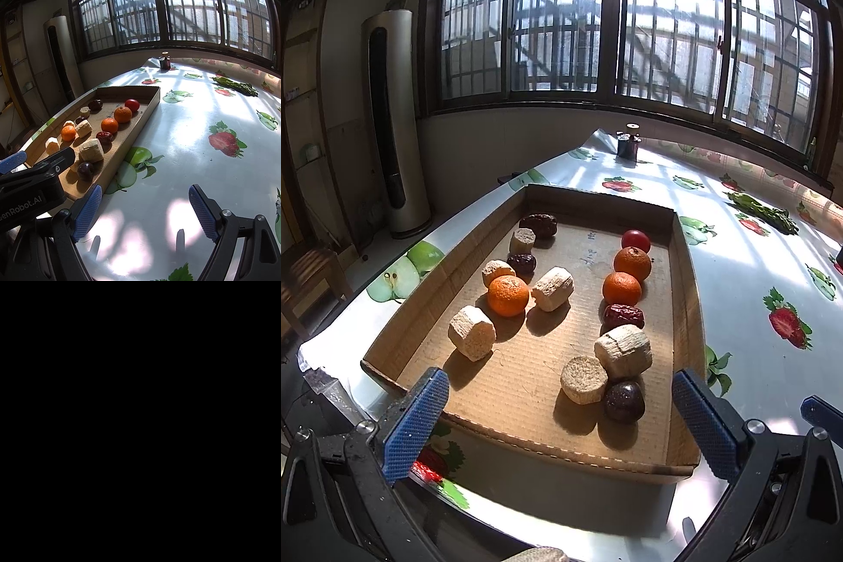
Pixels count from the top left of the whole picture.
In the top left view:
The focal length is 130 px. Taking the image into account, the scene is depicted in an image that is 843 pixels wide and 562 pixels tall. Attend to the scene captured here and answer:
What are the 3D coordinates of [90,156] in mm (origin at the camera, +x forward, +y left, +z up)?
(176, 70, -22)

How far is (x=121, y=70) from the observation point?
149.1 centimetres

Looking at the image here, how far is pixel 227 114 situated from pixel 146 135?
0.192 metres

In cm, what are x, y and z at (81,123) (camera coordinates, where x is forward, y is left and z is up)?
(23.5, 11.3, 3.4)

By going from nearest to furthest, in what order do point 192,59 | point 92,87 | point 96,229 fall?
point 96,229 < point 192,59 < point 92,87

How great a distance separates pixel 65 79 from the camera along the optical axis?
149.2 centimetres

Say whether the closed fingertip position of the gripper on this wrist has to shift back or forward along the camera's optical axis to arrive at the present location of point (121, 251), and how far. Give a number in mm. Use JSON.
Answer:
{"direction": "back", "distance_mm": 28}

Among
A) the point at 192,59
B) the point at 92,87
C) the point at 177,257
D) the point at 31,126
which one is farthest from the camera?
the point at 92,87

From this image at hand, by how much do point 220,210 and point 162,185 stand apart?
9.2 centimetres

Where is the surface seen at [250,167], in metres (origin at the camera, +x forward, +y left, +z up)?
(0.146, -0.166, -0.037)

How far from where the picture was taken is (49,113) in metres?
1.646

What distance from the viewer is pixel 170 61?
2.164 feet

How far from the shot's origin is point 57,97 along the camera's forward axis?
5.463 ft

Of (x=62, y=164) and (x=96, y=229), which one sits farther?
(x=96, y=229)

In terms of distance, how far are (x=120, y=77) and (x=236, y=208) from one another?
1.821 ft

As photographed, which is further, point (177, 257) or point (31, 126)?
point (31, 126)

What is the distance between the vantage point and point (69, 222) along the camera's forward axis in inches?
2.40

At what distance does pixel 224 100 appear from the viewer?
301 mm

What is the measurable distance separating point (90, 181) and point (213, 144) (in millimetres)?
196

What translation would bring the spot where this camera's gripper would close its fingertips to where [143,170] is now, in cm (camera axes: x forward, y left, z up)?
(4.8, 0.1, 0.4)

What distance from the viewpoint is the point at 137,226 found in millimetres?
119

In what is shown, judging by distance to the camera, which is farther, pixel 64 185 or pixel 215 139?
pixel 215 139

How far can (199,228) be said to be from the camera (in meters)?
0.106

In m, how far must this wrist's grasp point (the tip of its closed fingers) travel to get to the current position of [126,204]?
0.040

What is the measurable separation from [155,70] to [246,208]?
0.668 meters

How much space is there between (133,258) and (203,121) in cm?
25.0

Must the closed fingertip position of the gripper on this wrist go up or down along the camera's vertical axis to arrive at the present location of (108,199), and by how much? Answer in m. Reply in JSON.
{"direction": "down", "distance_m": 0.027}
